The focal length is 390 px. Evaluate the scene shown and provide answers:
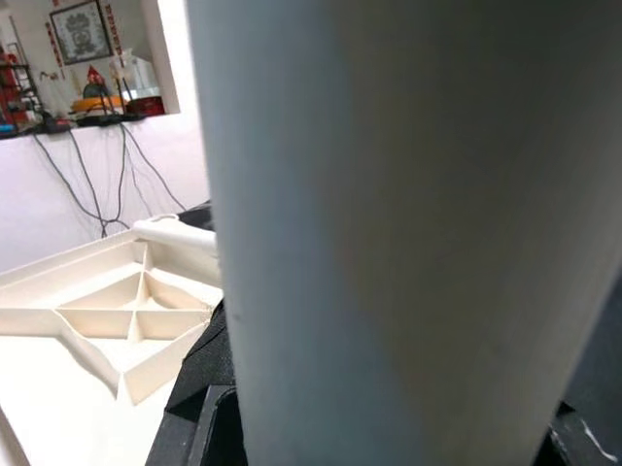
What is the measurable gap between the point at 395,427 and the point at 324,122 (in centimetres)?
4.6

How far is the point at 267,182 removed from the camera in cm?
5.3

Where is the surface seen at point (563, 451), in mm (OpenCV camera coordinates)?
(39, 35, 62)

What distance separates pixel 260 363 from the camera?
6.2 centimetres

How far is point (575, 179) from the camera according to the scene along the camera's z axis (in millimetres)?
50

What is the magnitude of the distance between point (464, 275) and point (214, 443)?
0.150 feet

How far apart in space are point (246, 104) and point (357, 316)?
32 millimetres

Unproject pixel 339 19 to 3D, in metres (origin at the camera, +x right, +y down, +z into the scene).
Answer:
(0.003, -0.025, 0.047)

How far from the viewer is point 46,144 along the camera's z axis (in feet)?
3.62

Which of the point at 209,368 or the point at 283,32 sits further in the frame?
the point at 209,368

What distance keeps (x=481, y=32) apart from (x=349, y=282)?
0.112ft

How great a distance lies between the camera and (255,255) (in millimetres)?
57

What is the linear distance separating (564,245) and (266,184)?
0.132ft

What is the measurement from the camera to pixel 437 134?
0.05m

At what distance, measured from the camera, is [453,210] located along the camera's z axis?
1.96 inches

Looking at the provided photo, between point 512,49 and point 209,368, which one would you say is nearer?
point 512,49

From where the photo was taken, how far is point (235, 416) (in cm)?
6.6

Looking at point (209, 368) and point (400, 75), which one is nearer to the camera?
point (400, 75)

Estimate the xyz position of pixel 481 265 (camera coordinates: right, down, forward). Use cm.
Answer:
(2.2, 0.5, 5.1)

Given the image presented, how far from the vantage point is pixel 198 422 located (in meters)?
0.06
